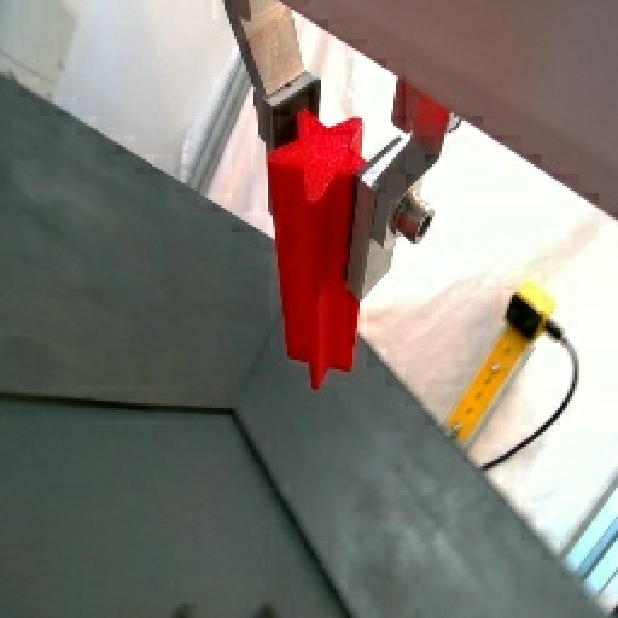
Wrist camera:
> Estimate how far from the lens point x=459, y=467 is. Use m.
It's roughly 0.450 m from the lens.
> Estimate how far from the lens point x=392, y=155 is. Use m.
It's roughly 0.110 m from the lens.
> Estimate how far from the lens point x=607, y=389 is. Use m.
It's roughly 0.473 m from the lens.
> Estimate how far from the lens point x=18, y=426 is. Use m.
It's roughly 0.302 m from the lens.
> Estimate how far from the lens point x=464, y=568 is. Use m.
It's roughly 0.390 m from the lens.
